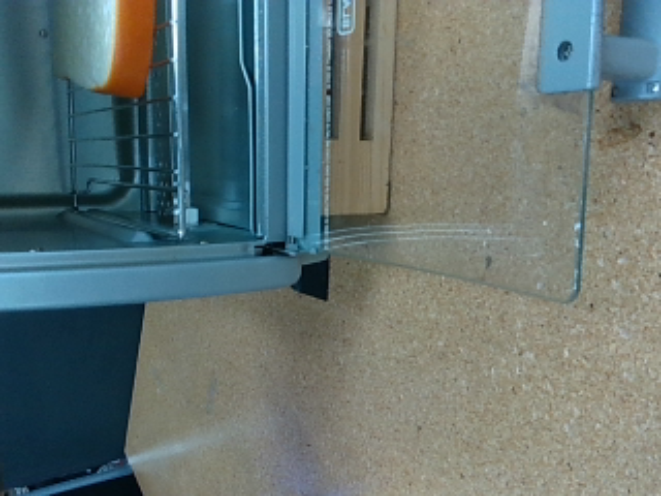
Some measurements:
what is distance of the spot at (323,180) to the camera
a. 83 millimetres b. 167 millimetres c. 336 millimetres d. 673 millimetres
c. 336 millimetres
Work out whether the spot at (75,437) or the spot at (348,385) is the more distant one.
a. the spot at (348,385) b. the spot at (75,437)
b. the spot at (75,437)
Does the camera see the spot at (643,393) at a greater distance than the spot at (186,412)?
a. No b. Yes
a. No
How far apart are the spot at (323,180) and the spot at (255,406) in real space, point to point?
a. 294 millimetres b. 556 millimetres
a. 294 millimetres
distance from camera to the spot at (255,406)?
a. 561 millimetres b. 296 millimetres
a. 561 millimetres
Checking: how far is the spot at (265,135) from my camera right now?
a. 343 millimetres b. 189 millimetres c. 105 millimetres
a. 343 millimetres
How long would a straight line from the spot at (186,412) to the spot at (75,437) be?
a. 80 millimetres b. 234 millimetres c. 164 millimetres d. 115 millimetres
b. 234 millimetres
